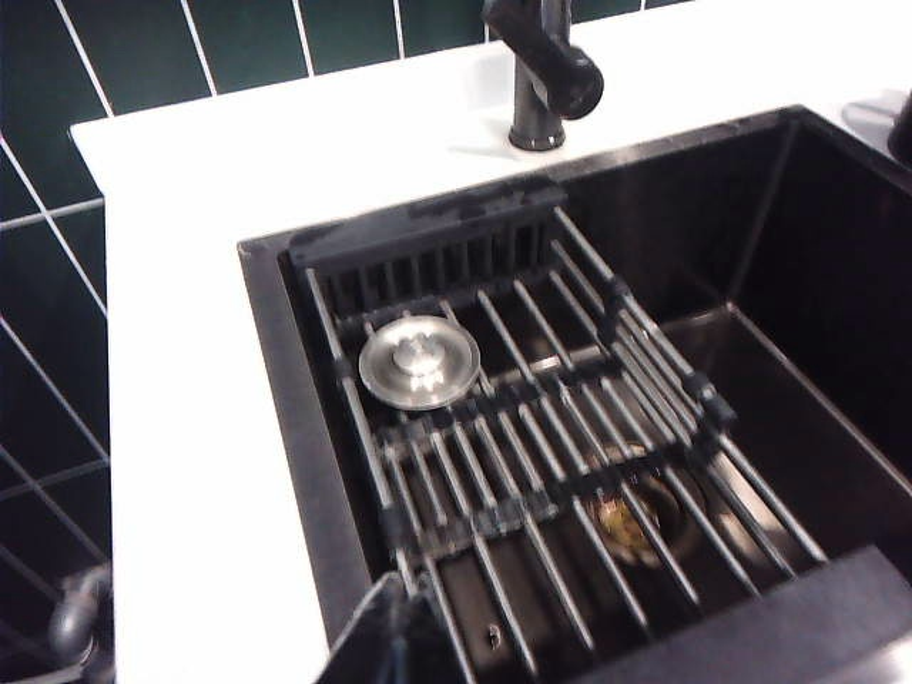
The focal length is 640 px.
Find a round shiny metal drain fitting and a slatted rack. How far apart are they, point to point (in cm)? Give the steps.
Round shiny metal drain fitting: at (419, 362), depth ~ 45.2 cm
Slatted rack: at (556, 433), depth ~ 42.9 cm
Difference in the image plane ~ 10.4 cm
Depth difference = 45.2 - 42.9 = 2.3 cm
Straight-line distance = sqrt(difference in the image plane**2 + depth difference**2) = sqrt(10.4**2 + 2.3**2) = 10.7 cm
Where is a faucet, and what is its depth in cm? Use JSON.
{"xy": [559, 84], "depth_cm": 44.9}
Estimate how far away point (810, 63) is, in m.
0.64
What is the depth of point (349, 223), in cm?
47.3
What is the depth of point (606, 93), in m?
0.62
